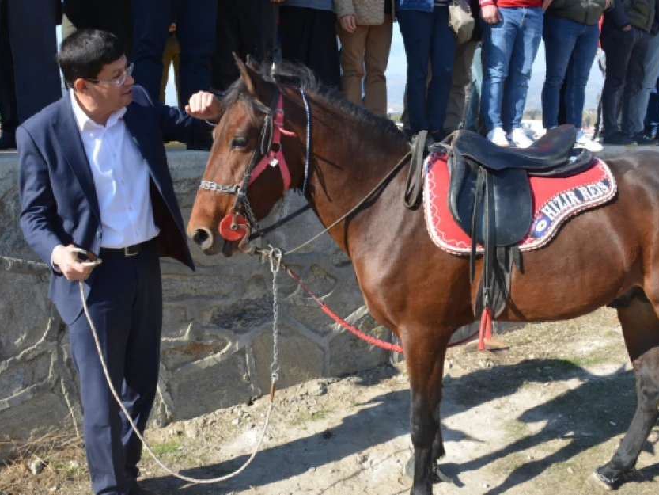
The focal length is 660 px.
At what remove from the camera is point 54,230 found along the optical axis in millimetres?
2613

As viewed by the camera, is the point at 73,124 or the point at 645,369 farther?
the point at 645,369

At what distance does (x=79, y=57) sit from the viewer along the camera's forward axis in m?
2.49

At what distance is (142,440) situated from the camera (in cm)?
275

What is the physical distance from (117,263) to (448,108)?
12.4 feet

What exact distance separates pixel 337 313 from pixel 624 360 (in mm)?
2251

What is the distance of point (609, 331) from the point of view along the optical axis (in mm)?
5552

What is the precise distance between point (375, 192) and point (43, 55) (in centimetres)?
218

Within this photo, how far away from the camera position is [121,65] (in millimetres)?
2571

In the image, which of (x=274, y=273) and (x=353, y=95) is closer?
(x=274, y=273)

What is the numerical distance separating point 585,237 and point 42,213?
2.28m

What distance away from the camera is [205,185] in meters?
2.65

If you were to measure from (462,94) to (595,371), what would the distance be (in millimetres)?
2515

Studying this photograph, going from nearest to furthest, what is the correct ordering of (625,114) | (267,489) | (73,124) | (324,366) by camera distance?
1. (73,124)
2. (267,489)
3. (324,366)
4. (625,114)

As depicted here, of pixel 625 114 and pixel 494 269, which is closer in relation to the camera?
pixel 494 269

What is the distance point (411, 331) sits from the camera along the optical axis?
295cm

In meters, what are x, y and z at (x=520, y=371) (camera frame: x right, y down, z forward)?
(1.37, 0.89, 4.77)

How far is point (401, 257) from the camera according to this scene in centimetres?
286

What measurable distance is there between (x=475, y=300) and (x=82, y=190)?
1725 mm

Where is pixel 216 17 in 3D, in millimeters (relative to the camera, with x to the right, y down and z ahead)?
(-750, -1526, 4347)

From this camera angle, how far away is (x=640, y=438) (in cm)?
355

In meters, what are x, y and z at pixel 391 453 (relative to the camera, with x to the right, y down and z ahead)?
(0.35, 1.16, 3.72)

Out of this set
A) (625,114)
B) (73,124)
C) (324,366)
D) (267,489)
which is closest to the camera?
(73,124)
